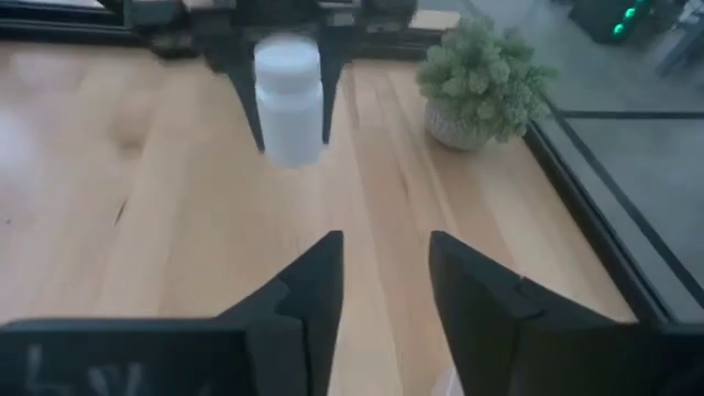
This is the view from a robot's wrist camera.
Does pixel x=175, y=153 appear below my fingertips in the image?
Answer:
no
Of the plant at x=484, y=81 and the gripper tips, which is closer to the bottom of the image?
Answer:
the gripper tips
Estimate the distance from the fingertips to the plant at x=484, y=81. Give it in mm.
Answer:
307
